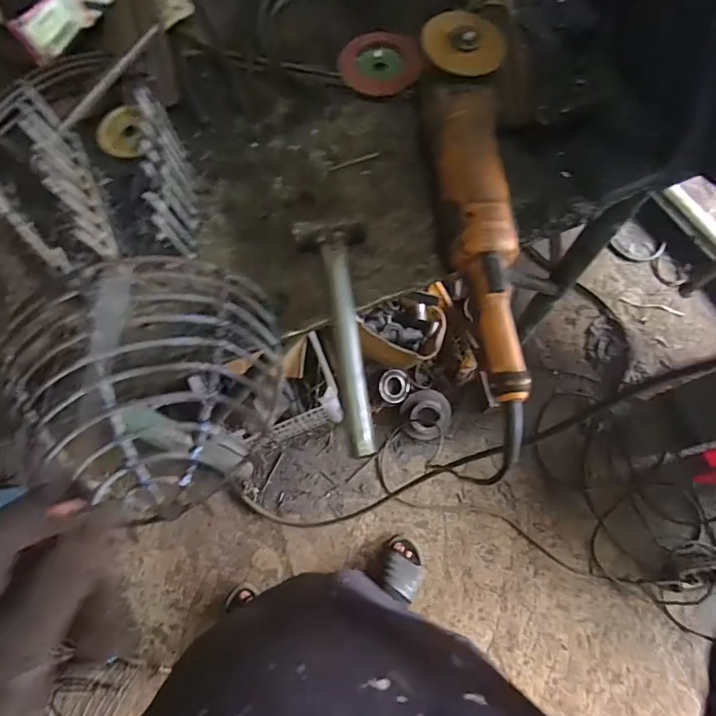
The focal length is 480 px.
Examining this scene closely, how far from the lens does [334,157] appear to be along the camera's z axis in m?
0.53

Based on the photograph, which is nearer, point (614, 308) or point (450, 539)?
point (450, 539)

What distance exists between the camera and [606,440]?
4.249 feet

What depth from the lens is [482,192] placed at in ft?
1.44

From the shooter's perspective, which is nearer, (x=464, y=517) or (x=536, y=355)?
(x=464, y=517)

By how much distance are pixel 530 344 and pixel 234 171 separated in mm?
1072

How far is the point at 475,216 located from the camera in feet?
1.38

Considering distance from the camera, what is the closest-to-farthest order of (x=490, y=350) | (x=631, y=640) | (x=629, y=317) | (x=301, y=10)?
(x=490, y=350) → (x=301, y=10) → (x=631, y=640) → (x=629, y=317)

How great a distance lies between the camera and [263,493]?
127.2 centimetres

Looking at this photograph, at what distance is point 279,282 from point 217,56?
31.1cm

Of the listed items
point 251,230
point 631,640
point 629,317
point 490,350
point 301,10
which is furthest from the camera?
point 629,317

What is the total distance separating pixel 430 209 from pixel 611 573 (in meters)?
1.14

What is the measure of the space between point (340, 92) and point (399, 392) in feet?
2.73

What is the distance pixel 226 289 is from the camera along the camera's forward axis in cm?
41.7

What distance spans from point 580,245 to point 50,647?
82.5 cm

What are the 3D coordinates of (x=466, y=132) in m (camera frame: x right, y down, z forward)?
(0.102, -0.212, 0.447)

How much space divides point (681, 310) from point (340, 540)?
3.794 feet

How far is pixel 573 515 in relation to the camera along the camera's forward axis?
124.2cm

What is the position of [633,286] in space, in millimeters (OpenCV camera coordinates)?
(815, -213, 1405)

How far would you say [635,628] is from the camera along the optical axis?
1.14 m

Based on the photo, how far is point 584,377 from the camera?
1.33 meters

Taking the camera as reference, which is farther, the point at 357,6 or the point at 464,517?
the point at 464,517

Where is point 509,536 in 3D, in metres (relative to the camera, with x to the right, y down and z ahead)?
(0.388, 0.458, 1.218)
